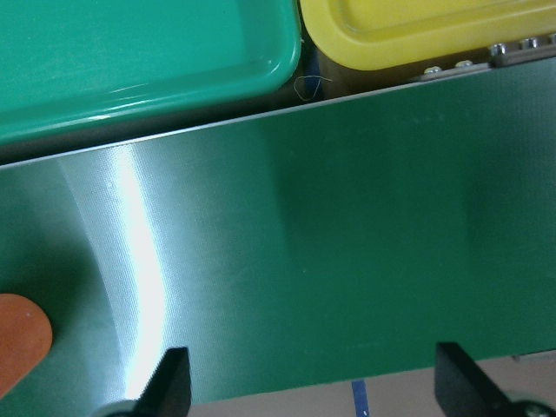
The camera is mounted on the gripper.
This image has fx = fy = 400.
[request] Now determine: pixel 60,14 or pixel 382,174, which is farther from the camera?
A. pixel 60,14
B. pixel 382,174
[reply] A.
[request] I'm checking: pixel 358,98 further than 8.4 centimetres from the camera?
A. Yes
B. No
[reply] A.
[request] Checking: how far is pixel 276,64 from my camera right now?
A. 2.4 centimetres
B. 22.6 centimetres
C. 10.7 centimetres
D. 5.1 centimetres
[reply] B.
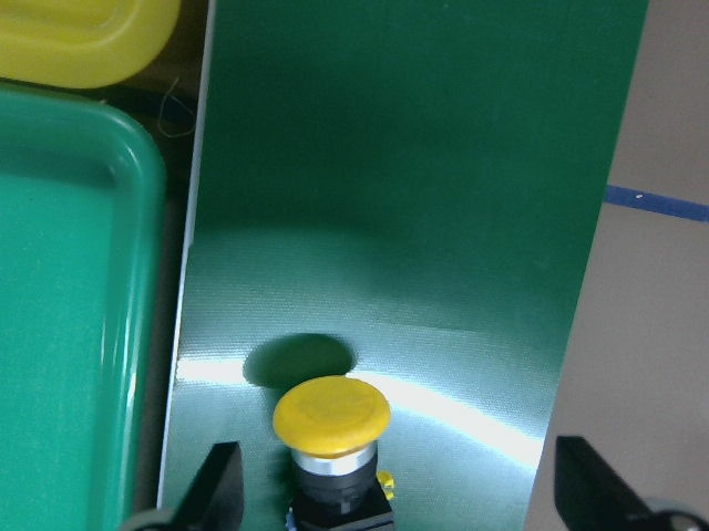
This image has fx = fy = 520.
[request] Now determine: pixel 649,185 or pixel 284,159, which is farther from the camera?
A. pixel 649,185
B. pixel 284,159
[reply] A.
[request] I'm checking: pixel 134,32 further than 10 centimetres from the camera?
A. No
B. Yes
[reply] B.
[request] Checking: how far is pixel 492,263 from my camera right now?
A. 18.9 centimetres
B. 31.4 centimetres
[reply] A.
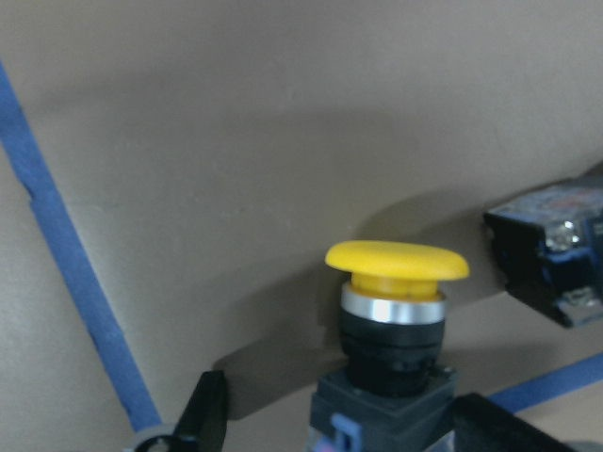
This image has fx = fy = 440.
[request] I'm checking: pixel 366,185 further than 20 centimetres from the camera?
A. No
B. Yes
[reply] A.
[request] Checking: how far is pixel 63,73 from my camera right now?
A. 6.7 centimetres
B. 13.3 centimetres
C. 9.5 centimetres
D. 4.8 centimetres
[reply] B.
